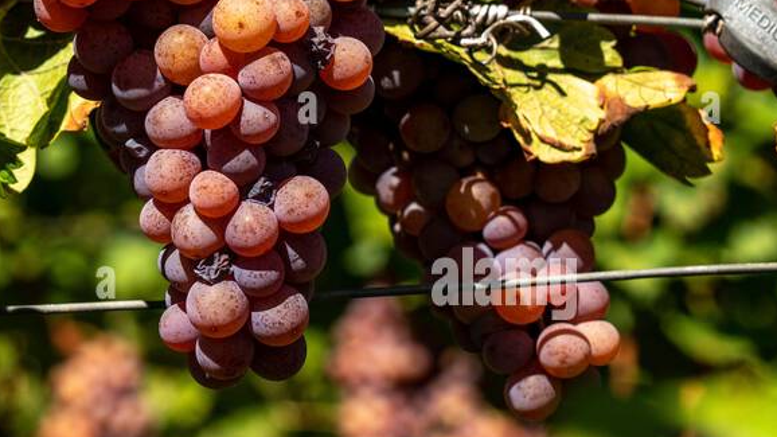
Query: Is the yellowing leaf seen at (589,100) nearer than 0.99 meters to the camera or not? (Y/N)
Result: Y
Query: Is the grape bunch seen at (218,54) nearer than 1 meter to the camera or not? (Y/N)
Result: Y
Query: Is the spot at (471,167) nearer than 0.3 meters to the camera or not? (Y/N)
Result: N
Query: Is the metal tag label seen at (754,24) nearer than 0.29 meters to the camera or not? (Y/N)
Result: N
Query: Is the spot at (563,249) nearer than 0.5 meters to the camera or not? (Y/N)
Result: N
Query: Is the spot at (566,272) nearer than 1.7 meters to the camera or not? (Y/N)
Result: Y
